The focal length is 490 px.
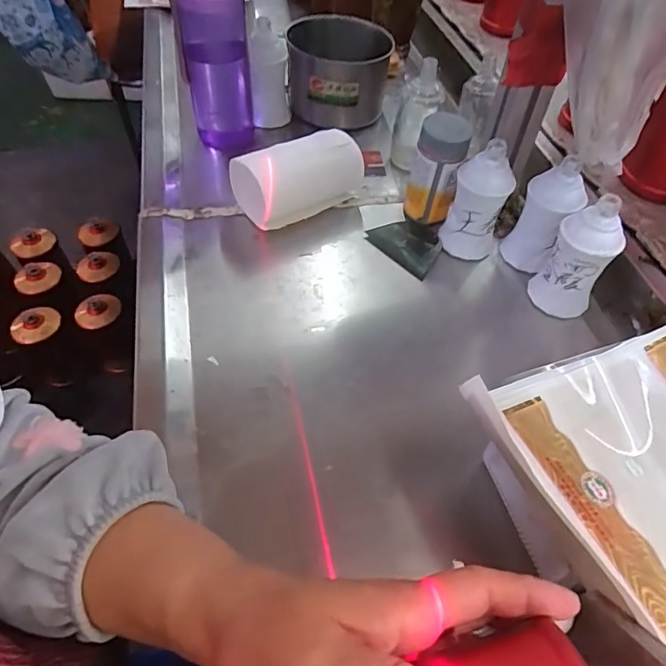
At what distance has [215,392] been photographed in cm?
40.0

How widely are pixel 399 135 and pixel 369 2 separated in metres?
0.386

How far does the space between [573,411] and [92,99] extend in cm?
203.5

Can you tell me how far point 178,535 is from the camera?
24.4cm

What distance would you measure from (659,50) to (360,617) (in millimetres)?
388

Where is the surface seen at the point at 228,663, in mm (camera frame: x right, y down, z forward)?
(-40, 128, 195)

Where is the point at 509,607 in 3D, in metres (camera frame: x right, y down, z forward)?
(0.075, 0.117, 0.208)

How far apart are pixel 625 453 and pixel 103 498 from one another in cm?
32.6

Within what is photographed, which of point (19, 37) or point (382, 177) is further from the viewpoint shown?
point (19, 37)

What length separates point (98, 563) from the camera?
0.777 feet

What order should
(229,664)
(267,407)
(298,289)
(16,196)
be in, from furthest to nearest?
(16,196) → (298,289) → (267,407) → (229,664)

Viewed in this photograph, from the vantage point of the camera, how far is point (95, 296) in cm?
99.1

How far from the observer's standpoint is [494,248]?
52.3 centimetres

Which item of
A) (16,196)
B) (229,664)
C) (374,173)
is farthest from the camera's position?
(16,196)

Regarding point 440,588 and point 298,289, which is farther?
point 298,289

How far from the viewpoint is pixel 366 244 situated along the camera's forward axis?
527mm

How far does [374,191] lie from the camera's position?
23.20 inches

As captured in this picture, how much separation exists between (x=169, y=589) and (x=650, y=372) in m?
0.353

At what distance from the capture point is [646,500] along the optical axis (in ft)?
1.032

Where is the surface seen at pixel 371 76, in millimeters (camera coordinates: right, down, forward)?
(48, -313, 597)

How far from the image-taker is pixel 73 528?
0.792 ft

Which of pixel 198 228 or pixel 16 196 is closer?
pixel 198 228

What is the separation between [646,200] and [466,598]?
1.767 feet
